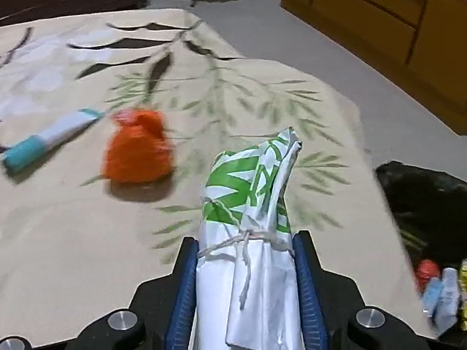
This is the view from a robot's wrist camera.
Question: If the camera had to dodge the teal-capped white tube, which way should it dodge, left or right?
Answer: right

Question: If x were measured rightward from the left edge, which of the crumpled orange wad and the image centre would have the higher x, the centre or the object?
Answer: the centre

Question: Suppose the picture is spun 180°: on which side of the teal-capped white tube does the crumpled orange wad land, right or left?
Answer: left

